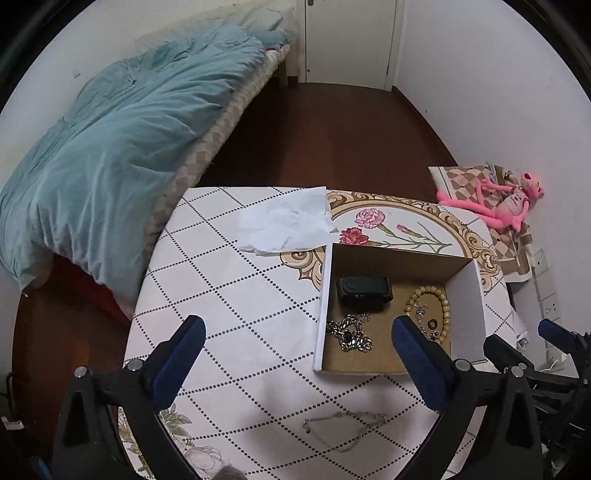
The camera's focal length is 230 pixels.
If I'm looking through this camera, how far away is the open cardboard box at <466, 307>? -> 20.5 cm
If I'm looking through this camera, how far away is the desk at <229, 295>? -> 26.5 cm
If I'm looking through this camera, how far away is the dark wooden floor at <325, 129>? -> 124.8 cm
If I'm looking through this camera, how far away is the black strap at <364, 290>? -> 21.0 cm
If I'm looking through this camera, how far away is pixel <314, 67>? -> 162.2 cm
